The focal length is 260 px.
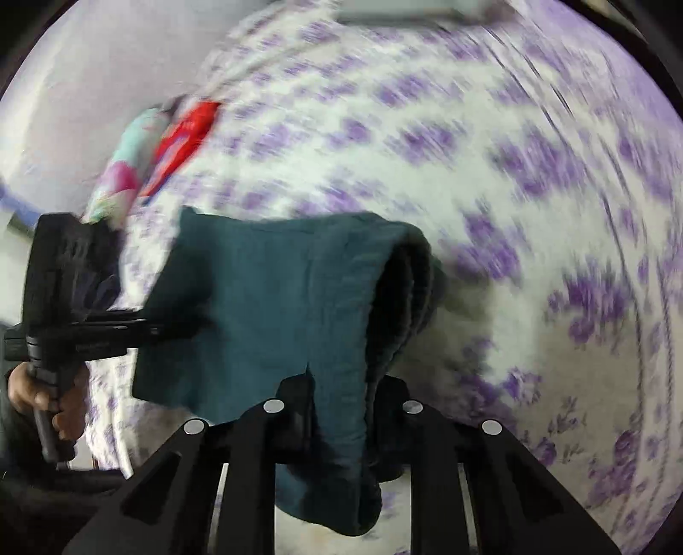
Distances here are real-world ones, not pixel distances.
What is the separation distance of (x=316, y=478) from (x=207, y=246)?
0.194m

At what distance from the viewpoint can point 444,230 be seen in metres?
0.149

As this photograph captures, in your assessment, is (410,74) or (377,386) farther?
(410,74)

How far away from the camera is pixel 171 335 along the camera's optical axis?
6.63 inches

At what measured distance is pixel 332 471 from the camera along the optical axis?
0.072 metres

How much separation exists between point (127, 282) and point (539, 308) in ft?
1.933

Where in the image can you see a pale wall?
[98,73]

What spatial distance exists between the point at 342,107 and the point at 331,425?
0.938 feet

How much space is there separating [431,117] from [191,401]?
31.8 cm

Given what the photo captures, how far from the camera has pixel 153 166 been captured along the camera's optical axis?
0.535m

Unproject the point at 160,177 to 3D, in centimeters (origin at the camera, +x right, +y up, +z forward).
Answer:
(-39.4, 24.4, 42.9)

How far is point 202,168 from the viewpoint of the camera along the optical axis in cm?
34.2

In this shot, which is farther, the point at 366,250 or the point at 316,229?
the point at 316,229

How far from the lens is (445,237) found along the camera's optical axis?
14.7cm

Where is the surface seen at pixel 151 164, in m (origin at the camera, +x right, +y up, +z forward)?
(-0.532, 0.350, 0.526)

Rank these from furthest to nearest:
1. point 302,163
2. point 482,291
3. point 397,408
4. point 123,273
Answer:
point 123,273 → point 302,163 → point 482,291 → point 397,408

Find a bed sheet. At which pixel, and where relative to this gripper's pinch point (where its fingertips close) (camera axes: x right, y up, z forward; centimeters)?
(491, 179), offset (9.6, 10.9, 1.3)

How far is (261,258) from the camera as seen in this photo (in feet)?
0.581

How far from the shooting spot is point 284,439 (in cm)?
6.9
